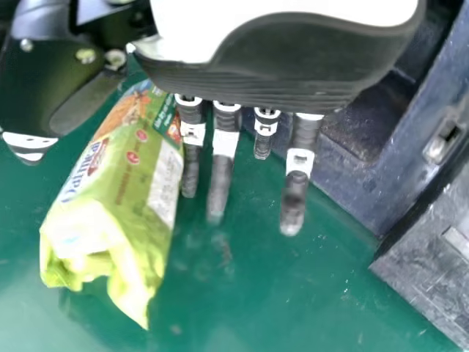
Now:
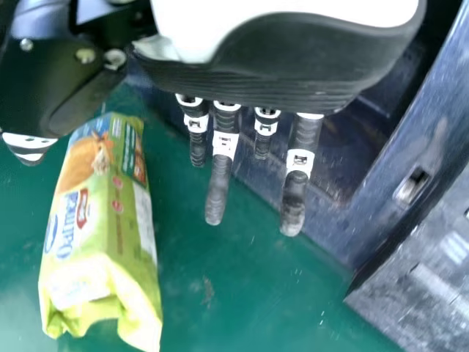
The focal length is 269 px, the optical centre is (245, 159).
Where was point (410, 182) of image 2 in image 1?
[439, 140]
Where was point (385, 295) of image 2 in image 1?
[413, 262]
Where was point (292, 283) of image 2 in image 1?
[315, 248]
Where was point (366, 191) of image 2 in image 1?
[393, 149]
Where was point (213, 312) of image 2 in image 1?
[231, 277]
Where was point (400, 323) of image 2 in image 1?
[429, 293]
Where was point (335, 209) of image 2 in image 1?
[361, 169]
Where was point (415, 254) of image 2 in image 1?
[447, 215]
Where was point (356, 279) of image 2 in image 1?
[382, 244]
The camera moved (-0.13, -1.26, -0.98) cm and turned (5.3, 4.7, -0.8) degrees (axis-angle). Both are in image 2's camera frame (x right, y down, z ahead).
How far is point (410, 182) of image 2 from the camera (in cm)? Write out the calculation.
Same point in image 1: (439, 140)
Lens distortion: too large to triangulate
Depth ≈ 15.1 cm
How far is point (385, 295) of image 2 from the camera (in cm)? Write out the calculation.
Same point in image 1: (413, 262)
Lens distortion: too large to triangulate
Depth ≈ 14.1 cm
